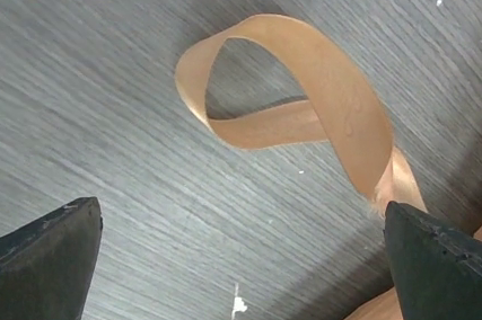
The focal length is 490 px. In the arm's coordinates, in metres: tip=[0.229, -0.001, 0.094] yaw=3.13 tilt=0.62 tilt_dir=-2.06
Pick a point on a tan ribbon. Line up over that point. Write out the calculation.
Tan ribbon: pixel (321, 120)
Where the gripper would land: (186, 133)
Error right in the picture ~ 0.063 m
Error up in the picture ~ 0.005 m
Picture right, in the arm's axes = (cos(yaw), sin(yaw)) = (cos(3.13), sin(3.13)) = (-1.000, 0.012)
Picture up, in the arm's axes = (-sin(yaw), cos(yaw)) = (-0.012, -1.000)
Move = error right * picture right + error up * picture up = 0.063 * (-1.000, 0.012) + 0.005 * (-0.012, -1.000) = (-0.063, -0.004) m
New position = tip + move = (0.229, -0.001) + (-0.063, -0.004) = (0.166, -0.005) m
Distance to move = sqrt((-0.063)**2 + (-0.004)**2) = 0.063 m
Lined up before moving (within 0.02 m)? 0.063 >= 0.02, so no
